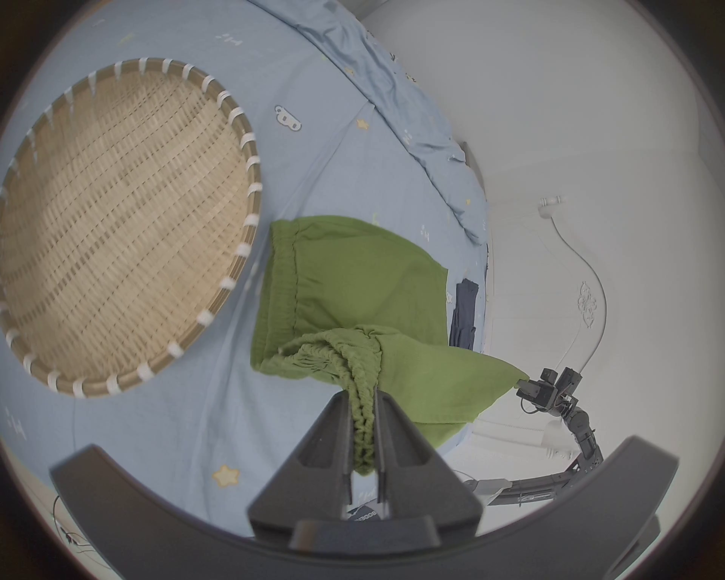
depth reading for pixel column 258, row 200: 14 cm.
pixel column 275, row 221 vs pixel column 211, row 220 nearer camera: Pixel column 211, row 220.
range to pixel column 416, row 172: 50 cm.
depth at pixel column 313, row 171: 26 cm.
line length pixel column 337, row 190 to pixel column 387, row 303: 20 cm.
